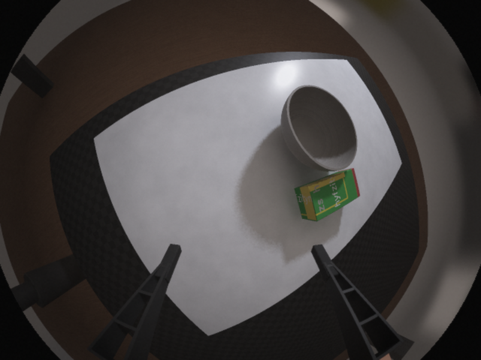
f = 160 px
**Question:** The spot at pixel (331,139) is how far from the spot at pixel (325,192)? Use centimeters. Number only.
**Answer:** 9.2

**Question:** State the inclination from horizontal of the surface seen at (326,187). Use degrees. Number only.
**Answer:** 0

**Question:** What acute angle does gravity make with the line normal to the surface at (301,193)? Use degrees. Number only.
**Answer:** 90

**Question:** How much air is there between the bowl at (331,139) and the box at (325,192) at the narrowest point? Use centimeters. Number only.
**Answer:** 0.8

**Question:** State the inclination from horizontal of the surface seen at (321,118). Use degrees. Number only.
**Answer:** 51

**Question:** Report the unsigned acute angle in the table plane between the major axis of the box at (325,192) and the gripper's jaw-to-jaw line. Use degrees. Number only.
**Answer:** 18

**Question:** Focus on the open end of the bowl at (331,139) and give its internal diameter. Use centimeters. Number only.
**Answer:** 10.9

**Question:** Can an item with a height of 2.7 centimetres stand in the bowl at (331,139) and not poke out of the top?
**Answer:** Yes.

